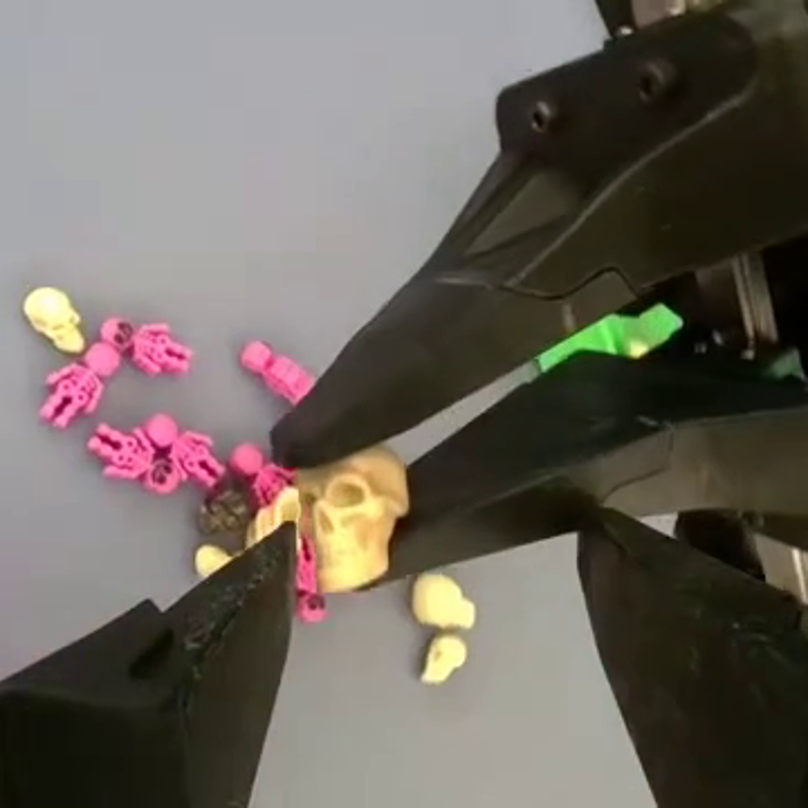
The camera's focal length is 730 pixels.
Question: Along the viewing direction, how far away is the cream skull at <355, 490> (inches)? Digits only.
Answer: 4.1

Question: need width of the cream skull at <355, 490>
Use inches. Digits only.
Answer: 0.6

